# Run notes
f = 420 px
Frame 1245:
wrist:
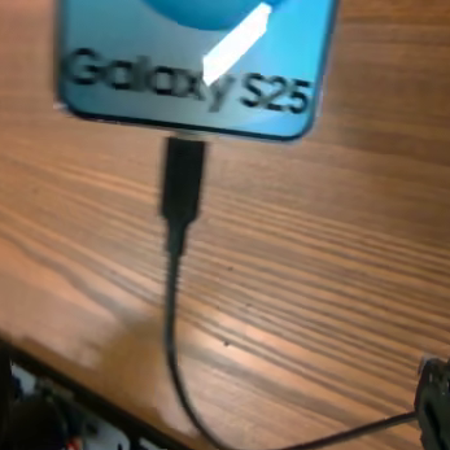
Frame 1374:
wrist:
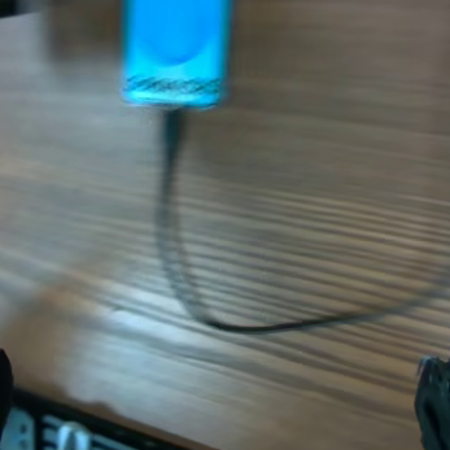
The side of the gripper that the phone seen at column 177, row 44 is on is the left.
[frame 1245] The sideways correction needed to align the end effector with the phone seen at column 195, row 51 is 5 mm left.
